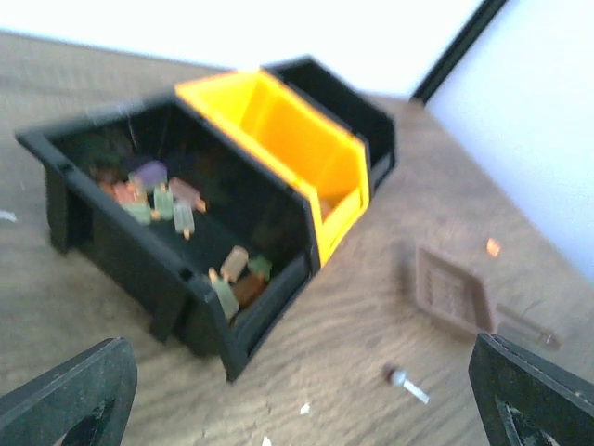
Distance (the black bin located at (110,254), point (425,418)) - 267 mm.
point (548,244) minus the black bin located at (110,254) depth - 386 mm.
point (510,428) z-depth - 80 mm.
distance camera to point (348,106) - 472 mm.
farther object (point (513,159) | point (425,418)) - Point (513,159).
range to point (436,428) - 288 mm.
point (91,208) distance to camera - 210 mm.
